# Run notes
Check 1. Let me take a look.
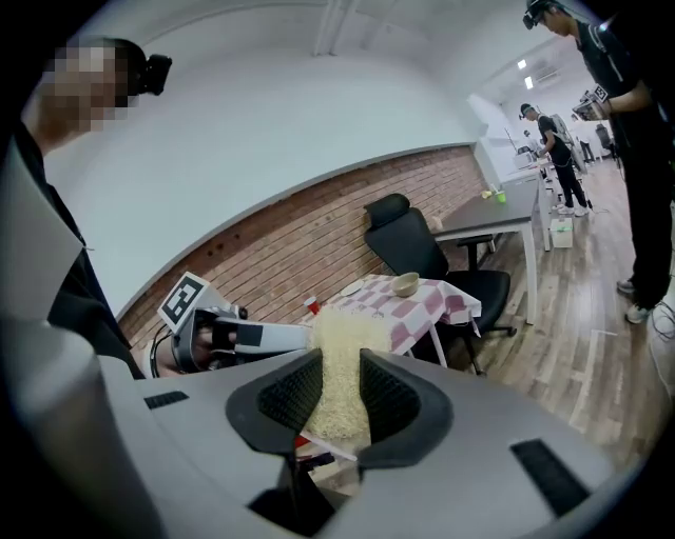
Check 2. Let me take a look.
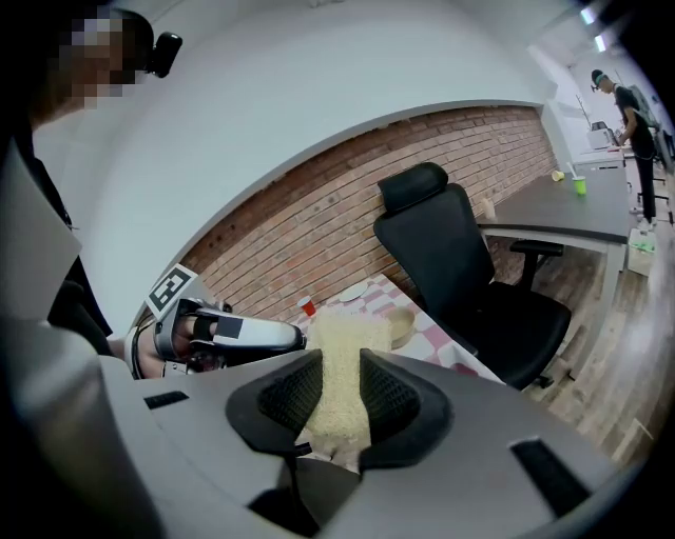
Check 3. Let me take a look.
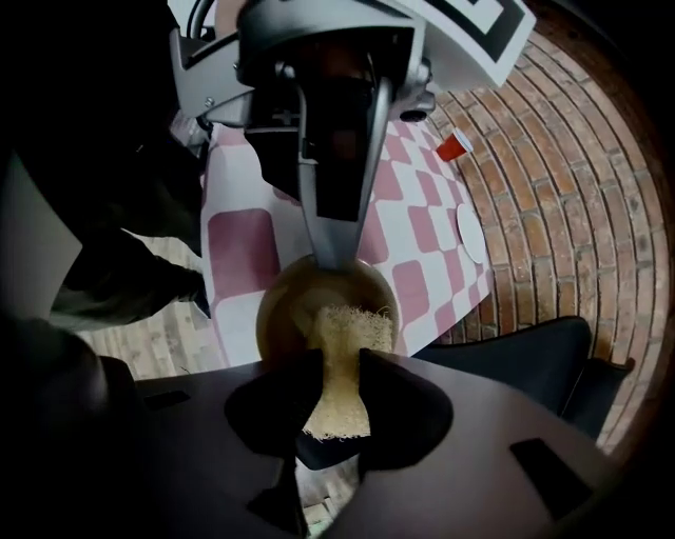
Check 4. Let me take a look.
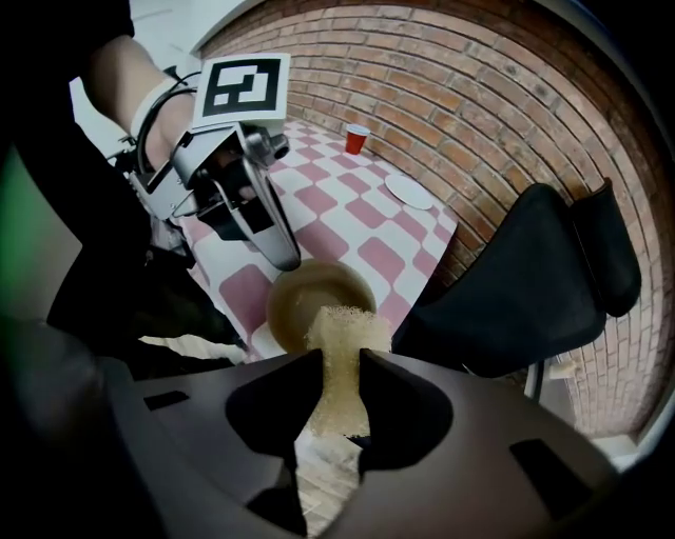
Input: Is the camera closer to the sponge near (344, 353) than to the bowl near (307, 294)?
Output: yes
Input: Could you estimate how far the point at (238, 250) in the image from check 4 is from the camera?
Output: approximately 8.8 inches
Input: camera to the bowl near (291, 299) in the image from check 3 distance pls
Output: approximately 4.6 inches
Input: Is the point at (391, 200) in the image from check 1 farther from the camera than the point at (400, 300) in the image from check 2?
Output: yes
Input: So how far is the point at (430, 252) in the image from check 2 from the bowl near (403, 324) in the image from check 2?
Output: approximately 16.9 inches
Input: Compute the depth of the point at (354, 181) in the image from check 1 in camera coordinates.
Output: approximately 41.9 inches
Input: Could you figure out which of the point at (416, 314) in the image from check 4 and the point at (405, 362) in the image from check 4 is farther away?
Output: the point at (416, 314) in the image from check 4
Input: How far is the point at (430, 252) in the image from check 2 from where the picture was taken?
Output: approximately 25.8 inches
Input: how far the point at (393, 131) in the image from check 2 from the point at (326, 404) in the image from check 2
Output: approximately 43.1 inches
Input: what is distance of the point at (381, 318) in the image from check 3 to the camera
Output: approximately 5.1 inches
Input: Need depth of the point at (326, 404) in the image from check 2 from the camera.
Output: approximately 3.5 inches
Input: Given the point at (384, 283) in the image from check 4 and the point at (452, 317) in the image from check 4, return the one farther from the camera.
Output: the point at (452, 317) in the image from check 4
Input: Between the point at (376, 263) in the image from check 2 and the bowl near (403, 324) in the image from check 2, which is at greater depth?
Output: the point at (376, 263) in the image from check 2
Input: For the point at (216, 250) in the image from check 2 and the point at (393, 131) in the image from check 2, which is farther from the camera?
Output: the point at (216, 250) in the image from check 2
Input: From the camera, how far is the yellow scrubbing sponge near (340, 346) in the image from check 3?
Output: approximately 4.4 inches
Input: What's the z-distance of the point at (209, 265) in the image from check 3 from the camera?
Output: approximately 5.0 inches
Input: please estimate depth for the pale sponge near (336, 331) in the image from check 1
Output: approximately 4.7 inches
